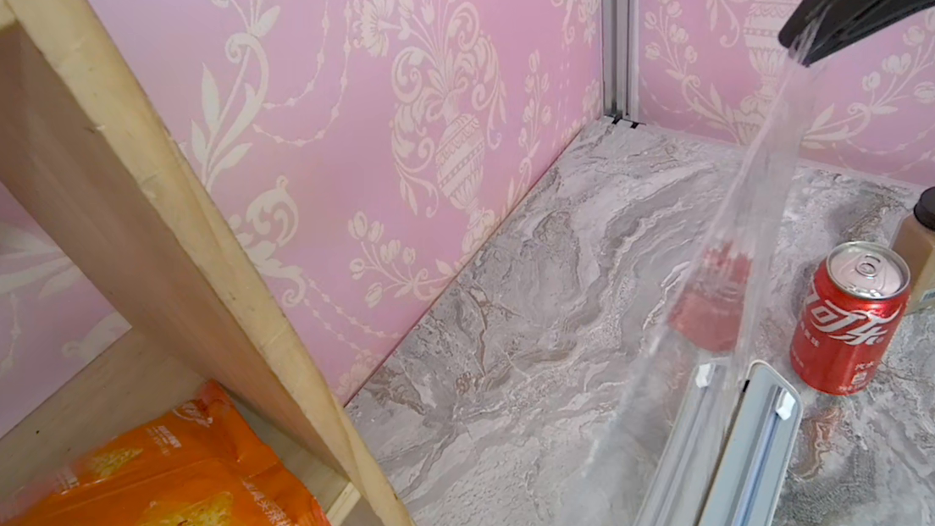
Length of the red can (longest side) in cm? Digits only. 11.9
